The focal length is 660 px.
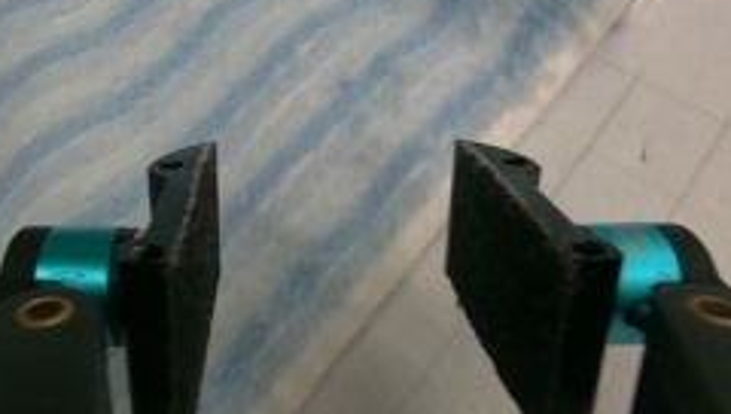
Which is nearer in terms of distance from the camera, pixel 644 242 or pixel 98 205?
pixel 644 242

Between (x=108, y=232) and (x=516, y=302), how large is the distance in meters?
0.051

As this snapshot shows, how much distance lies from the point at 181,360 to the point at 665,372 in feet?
0.162

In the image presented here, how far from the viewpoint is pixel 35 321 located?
6.2 cm

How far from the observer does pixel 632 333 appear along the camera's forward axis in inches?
3.20

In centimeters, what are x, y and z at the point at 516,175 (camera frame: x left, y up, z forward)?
(-2.0, 0.4, 9.2)

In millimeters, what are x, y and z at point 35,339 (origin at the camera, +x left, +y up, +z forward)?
(31, -13, 59)

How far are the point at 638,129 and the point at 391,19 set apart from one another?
5.9 centimetres

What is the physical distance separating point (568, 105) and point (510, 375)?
0.080 meters

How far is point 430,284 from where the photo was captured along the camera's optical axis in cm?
12.7

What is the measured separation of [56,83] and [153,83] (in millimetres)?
22

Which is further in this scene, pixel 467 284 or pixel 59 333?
pixel 467 284

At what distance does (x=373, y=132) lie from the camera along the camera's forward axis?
0.142 metres

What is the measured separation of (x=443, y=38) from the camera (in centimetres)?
15.7

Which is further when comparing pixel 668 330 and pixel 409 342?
pixel 409 342

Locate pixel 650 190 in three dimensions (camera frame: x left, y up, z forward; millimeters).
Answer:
(-56, 4, 142)

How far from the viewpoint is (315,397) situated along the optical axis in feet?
0.378

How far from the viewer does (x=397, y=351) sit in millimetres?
121

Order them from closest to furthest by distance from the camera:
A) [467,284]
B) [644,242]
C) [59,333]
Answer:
[59,333], [644,242], [467,284]

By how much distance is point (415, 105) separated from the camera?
0.147 metres

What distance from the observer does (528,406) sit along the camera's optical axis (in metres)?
0.084

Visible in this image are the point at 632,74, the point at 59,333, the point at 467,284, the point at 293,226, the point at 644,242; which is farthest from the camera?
the point at 632,74
